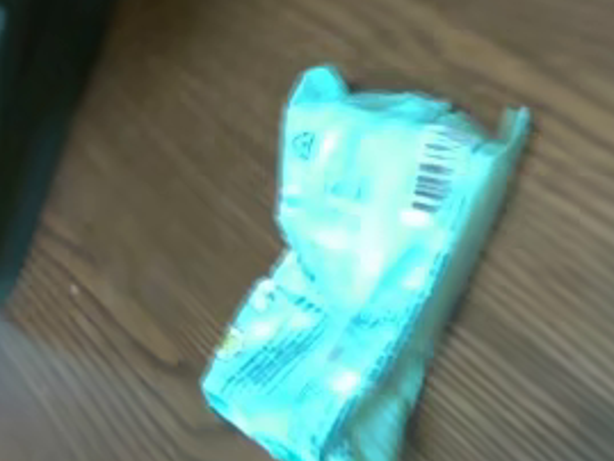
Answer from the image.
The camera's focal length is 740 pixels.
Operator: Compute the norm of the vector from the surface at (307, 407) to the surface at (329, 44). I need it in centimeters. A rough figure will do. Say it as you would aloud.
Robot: thirteen centimetres
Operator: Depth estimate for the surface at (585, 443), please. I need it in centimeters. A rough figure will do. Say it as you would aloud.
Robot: nineteen centimetres
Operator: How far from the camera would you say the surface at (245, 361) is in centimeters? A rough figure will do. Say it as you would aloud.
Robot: twenty-three centimetres
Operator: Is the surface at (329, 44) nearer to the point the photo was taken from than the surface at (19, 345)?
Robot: yes
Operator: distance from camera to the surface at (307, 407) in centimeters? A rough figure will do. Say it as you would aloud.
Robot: twenty-one centimetres
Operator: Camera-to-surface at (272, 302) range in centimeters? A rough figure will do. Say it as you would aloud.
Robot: twenty-four centimetres
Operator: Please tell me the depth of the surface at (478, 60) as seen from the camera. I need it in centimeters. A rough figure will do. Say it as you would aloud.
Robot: twenty-three centimetres
